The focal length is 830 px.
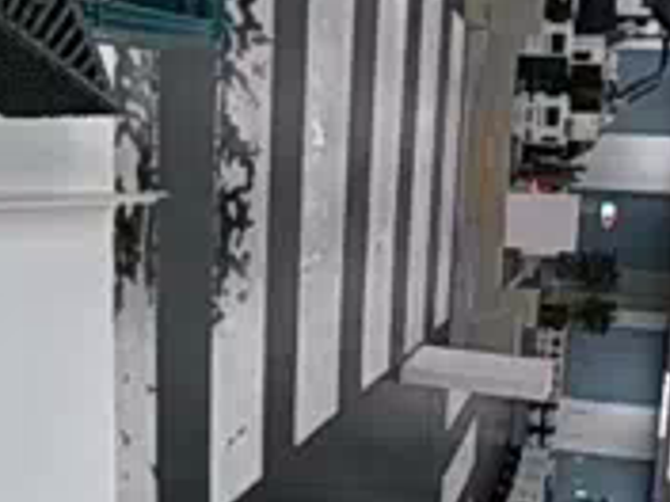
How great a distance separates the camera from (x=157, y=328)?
221.2 cm

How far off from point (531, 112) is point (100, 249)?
8655 millimetres

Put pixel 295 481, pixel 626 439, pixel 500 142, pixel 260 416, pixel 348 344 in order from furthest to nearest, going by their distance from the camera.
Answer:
1. pixel 626 439
2. pixel 500 142
3. pixel 348 344
4. pixel 295 481
5. pixel 260 416

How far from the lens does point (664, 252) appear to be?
42.198 feet

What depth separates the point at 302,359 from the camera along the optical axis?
10.841 feet

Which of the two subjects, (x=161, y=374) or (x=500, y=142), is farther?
(x=500, y=142)

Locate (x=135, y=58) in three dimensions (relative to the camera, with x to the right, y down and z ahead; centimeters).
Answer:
(-46.8, -45.2, 204.7)

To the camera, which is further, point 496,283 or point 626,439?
point 626,439

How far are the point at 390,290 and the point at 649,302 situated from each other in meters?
9.643

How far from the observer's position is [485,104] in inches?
281.43

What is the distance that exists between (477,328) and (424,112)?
266.3 centimetres

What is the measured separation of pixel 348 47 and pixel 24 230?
10.401 feet

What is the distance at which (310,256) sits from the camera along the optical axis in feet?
10.820

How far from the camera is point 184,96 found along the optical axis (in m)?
2.283

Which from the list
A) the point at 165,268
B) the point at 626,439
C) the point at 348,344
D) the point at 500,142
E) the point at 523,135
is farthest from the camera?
the point at 626,439

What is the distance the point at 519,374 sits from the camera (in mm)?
5041

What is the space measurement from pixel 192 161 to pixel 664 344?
12.173 metres

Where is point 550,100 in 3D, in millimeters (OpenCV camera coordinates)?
(2304, -1597, 8794)

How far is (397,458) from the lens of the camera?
5053 mm

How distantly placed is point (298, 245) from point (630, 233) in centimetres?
1099.3

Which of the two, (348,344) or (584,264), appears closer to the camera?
(348,344)

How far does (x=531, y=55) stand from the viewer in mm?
8793

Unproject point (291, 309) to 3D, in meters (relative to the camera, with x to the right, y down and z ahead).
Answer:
(-0.159, 0.228, 3.147)
